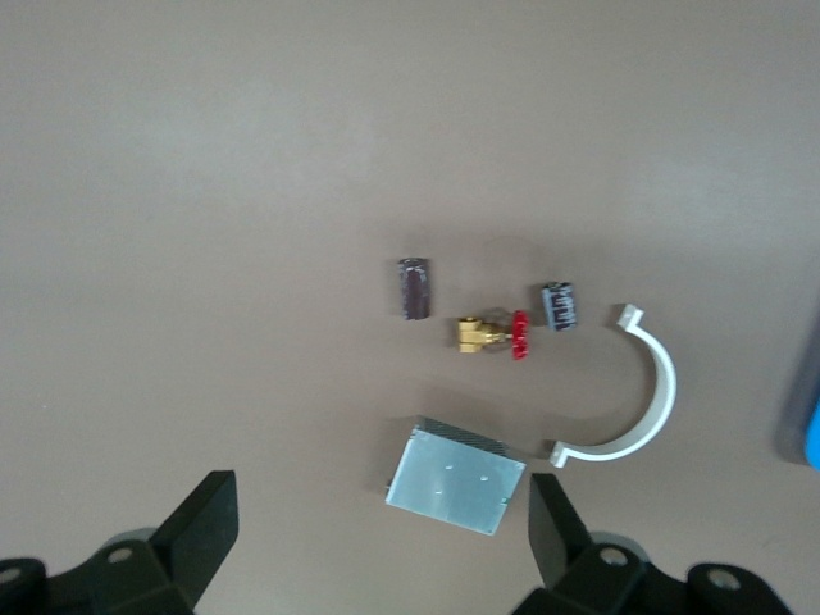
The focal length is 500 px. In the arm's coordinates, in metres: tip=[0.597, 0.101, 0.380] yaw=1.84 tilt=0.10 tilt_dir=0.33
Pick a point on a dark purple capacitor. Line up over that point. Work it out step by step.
Dark purple capacitor: at (414, 269)
Where the gripper would land: (402, 304)
Error right in the picture ≈ 0.014 m
Error up in the picture ≈ 0.040 m
Picture right, in the arm's axes = (cos(yaw), sin(yaw)) = (cos(1.84), sin(1.84)) = (-0.266, 0.964)
Picture up, in the arm's axes = (-sin(yaw), cos(yaw)) = (-0.964, -0.266)
Move = error right * picture right + error up * picture up = 0.014 * (-0.266, 0.964) + 0.040 * (-0.964, -0.266) = (-0.042, 0.003) m
New position = tip + move = (0.597, 0.101) + (-0.042, 0.003) = (0.555, 0.104) m
Distance to move = sqrt((-0.042)^2 + 0.003^2) = 0.042 m
Lined up already (within 0.02 m)? 0.042 >= 0.02, so no
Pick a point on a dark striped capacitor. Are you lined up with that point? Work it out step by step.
Dark striped capacitor: at (559, 301)
Where the gripper would land: (402, 304)
Error right in the picture ≈ 0.163 m
Error up in the picture ≈ 0.004 m
Picture right, in the arm's axes = (cos(yaw), sin(yaw)) = (cos(1.84), sin(1.84)) = (-0.266, 0.964)
Picture up, in the arm's axes = (-sin(yaw), cos(yaw)) = (-0.964, -0.266)
Move = error right * picture right + error up * picture up = 0.163 * (-0.266, 0.964) + 0.004 * (-0.964, -0.266) = (-0.047, 0.156) m
New position = tip + move = (0.597, 0.101) + (-0.047, 0.156) = (0.550, 0.257) m
Distance to move = sqrt((-0.047)^2 + 0.156^2) = 0.163 m
Lined up (within 0.02 m)? 0.163 >= 0.02, so no
